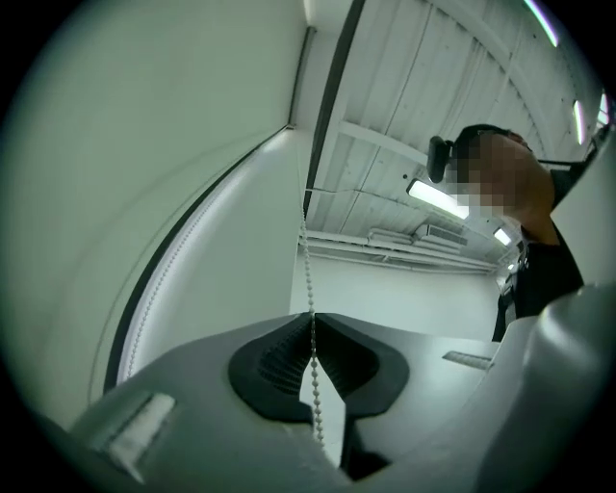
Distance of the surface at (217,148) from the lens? 0.234m
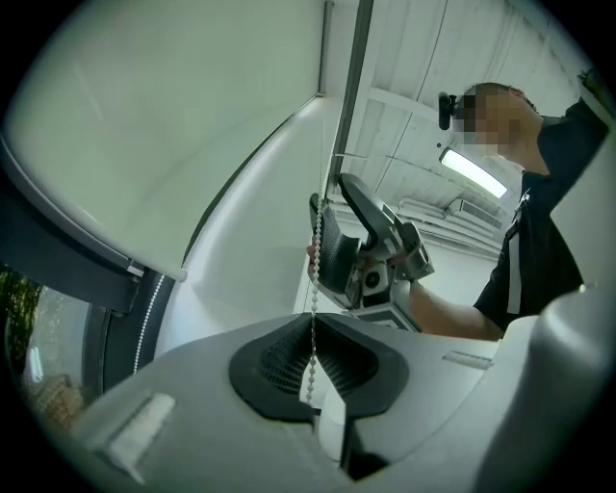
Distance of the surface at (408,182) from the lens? 1.515m
